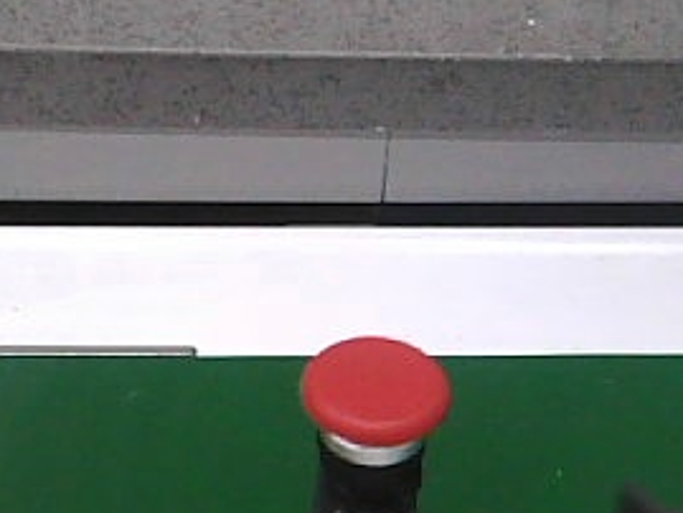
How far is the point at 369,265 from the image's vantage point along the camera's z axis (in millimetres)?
591

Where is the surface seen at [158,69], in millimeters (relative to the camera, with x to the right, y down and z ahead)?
(-80, -82, 551)

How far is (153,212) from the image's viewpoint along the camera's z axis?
611 mm

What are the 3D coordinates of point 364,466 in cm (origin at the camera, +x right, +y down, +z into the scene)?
(0.6, 5.4, 31.9)

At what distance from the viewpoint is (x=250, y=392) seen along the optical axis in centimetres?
42.1

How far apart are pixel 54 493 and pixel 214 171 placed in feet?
0.80

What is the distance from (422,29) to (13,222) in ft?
0.71

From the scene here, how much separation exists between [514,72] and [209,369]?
0.712ft

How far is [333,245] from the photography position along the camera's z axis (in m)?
0.60

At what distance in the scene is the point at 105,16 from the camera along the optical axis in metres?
0.57

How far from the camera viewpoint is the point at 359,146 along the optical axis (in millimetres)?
590

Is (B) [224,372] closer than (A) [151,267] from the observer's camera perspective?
Yes

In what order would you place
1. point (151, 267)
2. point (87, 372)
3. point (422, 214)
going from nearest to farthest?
point (87, 372), point (151, 267), point (422, 214)

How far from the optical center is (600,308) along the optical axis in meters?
0.57

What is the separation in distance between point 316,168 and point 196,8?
9.2 centimetres

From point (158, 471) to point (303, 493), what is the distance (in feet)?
0.15

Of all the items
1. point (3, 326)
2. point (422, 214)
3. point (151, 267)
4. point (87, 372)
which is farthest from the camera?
point (422, 214)

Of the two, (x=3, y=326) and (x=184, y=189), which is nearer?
(x=3, y=326)

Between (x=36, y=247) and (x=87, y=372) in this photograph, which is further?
(x=36, y=247)

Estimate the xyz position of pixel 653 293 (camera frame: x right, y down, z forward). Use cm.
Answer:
(14.4, 1.7, 58.6)

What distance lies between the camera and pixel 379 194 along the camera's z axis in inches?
24.13

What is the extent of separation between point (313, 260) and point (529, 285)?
101 mm

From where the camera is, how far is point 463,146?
593 mm
